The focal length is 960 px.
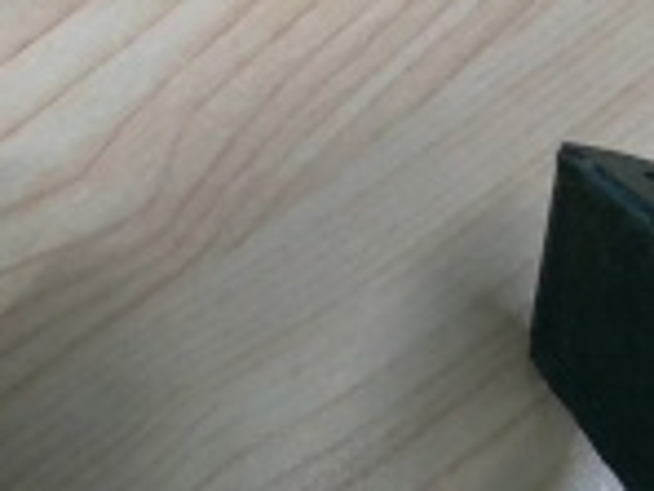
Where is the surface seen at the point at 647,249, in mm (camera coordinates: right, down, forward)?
(25, 0, 82)

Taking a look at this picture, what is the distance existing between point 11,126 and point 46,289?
2.2 cm

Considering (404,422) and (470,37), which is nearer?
(404,422)

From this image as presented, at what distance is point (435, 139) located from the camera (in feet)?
0.390

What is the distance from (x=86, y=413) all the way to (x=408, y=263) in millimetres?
40

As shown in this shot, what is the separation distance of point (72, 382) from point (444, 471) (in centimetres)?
4.0

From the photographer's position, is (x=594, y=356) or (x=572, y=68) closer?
(x=594, y=356)

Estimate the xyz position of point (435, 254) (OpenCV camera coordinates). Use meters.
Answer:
(0.012, 0.001, 0.112)

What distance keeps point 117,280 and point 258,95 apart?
0.030 metres

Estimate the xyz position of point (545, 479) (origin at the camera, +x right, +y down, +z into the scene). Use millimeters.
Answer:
(22, 24, 102)

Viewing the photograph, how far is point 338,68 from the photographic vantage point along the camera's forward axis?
12.2cm

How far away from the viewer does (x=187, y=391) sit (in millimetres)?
100

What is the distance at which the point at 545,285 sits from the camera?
97 millimetres

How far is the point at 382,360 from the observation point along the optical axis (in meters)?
0.105

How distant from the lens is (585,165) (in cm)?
9.1

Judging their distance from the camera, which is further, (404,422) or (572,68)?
(572,68)

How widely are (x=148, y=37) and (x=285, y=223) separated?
31 millimetres

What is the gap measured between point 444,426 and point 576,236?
25 mm

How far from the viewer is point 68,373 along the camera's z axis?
0.326ft

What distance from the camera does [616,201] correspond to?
8.6cm

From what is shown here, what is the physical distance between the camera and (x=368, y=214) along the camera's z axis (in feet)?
0.371
